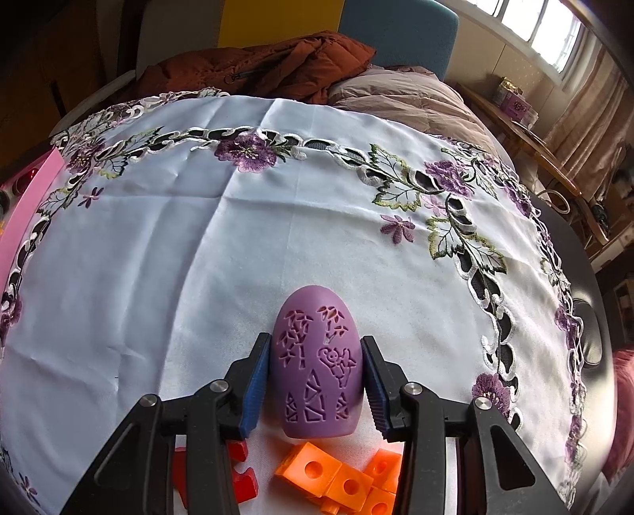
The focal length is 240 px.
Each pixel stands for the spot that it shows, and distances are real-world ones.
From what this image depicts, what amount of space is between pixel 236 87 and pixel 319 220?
1.498 feet

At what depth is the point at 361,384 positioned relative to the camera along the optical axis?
0.095m

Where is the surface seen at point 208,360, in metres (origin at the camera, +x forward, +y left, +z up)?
(0.109, 0.054, -0.042)

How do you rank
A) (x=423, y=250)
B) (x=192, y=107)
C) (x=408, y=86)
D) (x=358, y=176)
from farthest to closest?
1. (x=408, y=86)
2. (x=192, y=107)
3. (x=358, y=176)
4. (x=423, y=250)

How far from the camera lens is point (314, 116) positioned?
0.777 feet

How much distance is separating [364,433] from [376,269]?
9.7 centimetres

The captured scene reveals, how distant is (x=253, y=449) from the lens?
0.092 m

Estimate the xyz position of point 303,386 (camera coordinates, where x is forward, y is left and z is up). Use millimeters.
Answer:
(89, 5, -43)

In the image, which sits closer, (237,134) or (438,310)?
(438,310)

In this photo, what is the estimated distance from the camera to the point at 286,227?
6.10 inches

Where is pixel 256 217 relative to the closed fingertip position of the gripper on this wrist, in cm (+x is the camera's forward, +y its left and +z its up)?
(2.5, 4.0, 7.6)

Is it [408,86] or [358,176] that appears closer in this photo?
[358,176]

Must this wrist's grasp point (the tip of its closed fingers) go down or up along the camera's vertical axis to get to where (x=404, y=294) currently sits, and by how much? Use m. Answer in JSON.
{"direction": "up", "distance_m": 0.025}

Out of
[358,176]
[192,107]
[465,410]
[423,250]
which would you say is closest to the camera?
[465,410]

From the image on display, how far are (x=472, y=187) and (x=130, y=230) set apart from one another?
1.093ft

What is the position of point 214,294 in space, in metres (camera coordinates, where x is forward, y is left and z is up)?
(0.126, 0.055, -0.009)

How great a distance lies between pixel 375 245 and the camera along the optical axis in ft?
0.525

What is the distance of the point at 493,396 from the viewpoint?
118 millimetres

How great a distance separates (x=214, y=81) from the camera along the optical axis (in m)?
0.349

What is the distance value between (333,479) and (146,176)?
0.791 feet

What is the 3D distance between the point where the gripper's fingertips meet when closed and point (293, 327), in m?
0.033

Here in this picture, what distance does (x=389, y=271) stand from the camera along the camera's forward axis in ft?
0.502

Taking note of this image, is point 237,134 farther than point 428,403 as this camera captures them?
Yes

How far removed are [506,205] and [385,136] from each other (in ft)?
0.580

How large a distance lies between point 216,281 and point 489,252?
22.1 centimetres

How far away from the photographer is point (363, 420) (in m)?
0.107

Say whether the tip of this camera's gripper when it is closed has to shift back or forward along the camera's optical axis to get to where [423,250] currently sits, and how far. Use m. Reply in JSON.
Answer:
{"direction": "forward", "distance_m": 0.037}
